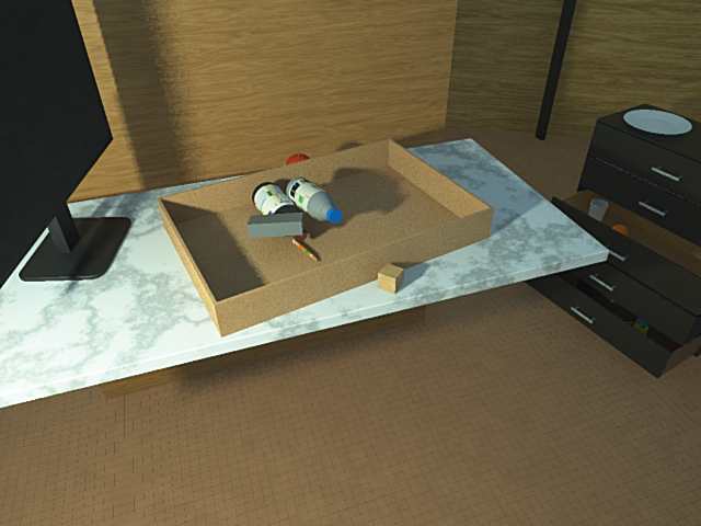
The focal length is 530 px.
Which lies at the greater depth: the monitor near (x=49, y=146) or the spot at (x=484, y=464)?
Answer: the spot at (x=484, y=464)
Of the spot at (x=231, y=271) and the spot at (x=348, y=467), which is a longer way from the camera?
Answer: the spot at (x=348, y=467)
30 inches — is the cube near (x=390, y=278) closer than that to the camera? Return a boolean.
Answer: false
